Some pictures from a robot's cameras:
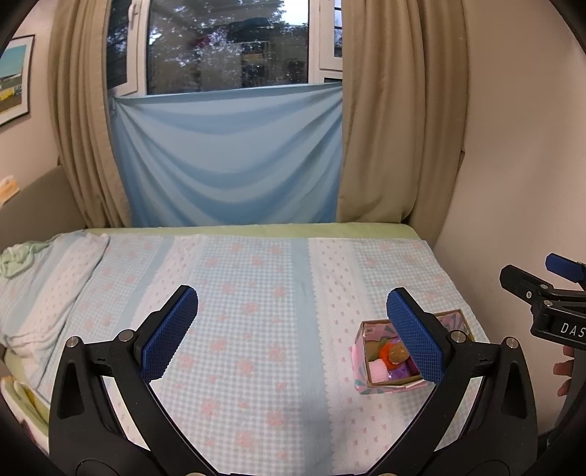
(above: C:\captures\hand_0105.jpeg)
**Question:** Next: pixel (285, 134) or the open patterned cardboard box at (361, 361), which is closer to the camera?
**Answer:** The open patterned cardboard box at (361, 361)

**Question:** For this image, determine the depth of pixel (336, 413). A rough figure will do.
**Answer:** ~37cm

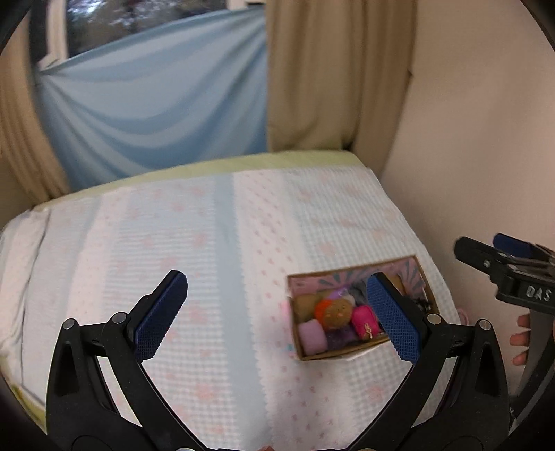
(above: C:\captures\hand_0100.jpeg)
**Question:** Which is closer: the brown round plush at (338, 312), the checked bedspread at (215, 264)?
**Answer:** The brown round plush

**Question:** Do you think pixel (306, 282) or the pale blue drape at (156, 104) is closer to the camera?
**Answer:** Pixel (306, 282)

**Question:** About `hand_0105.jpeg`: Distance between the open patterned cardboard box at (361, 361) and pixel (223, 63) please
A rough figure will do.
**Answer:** ~122cm

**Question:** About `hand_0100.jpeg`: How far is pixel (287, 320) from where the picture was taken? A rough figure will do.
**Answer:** ~39cm

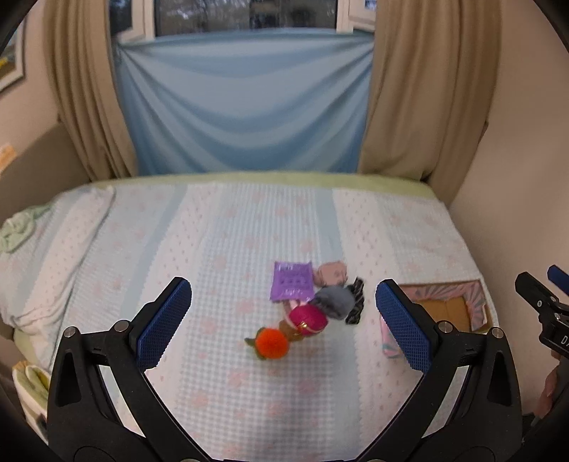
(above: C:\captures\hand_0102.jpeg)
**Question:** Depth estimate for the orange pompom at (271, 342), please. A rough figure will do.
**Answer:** ~43cm

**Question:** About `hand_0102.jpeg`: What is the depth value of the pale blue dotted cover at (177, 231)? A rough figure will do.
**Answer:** ~77cm

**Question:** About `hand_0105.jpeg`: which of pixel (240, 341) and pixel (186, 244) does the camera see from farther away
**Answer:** Pixel (186, 244)

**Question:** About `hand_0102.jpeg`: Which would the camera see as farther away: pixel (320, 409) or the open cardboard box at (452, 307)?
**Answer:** The open cardboard box at (452, 307)

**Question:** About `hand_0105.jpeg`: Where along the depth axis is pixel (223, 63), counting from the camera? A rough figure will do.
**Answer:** ~76cm

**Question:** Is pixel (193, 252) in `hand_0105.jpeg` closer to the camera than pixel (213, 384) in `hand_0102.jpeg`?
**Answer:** Nope

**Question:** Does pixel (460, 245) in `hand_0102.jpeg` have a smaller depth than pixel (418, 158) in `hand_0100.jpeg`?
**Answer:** Nope

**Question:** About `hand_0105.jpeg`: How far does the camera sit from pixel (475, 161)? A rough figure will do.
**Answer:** ~63cm

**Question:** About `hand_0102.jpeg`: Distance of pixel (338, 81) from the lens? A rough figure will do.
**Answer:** ~74cm

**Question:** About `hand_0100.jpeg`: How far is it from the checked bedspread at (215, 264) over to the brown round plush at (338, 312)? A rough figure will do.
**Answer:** ~29cm

